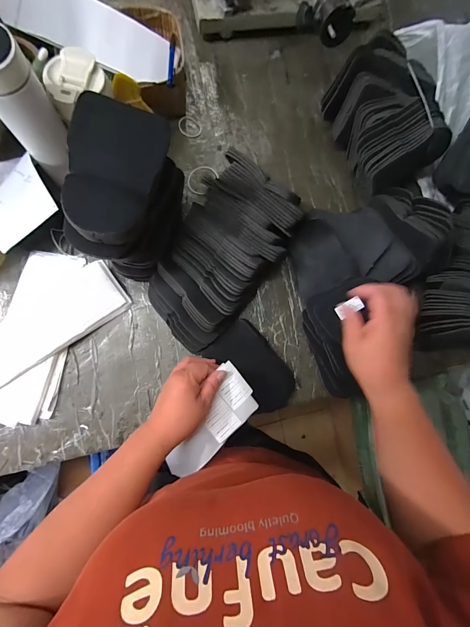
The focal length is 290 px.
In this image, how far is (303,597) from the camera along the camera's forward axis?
0.600 ft

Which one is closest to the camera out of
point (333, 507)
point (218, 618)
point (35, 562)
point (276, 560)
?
point (218, 618)

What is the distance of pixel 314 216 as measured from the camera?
0.502 meters

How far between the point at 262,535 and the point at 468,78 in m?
0.757

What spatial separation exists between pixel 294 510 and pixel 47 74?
56.7 centimetres

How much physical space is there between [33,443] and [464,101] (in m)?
0.947

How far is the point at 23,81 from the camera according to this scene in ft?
1.064

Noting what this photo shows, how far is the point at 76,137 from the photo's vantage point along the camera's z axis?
312 mm

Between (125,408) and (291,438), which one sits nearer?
(125,408)

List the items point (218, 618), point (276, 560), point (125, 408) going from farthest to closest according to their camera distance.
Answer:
point (125, 408) > point (276, 560) > point (218, 618)

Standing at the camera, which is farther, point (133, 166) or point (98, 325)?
point (98, 325)

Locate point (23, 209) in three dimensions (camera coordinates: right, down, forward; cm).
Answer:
(-31.4, -15.4, 43.2)

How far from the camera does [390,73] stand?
0.502 metres

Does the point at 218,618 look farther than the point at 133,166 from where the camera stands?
No

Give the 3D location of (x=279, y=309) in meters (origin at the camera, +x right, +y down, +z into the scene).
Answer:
(0.081, -0.007, 0.529)

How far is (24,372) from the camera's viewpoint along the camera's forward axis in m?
0.451

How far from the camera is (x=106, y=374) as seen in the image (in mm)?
483

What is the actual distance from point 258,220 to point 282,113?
0.284 meters

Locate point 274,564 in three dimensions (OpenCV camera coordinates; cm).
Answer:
(2.7, 17.3, 20.1)

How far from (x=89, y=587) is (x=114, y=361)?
0.325 m

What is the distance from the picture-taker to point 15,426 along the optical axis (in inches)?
17.59

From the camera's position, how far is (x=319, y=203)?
0.566 meters

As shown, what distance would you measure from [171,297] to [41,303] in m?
0.210
